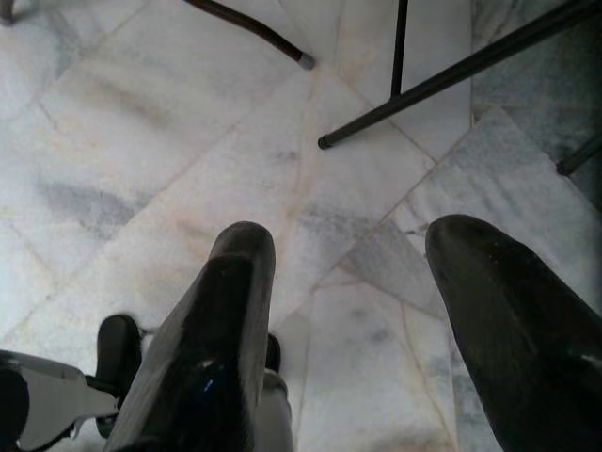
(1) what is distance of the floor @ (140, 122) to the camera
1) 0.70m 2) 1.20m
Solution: 1
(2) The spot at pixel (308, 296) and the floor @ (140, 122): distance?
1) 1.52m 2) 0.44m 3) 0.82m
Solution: 2
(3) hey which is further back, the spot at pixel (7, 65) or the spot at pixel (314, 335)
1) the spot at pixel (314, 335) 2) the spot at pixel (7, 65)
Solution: 2
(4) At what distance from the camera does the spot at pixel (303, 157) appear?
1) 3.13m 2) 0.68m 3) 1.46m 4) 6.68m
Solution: 2
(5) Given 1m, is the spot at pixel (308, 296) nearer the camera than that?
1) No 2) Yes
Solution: 2
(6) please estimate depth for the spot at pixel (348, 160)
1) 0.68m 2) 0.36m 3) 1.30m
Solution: 1
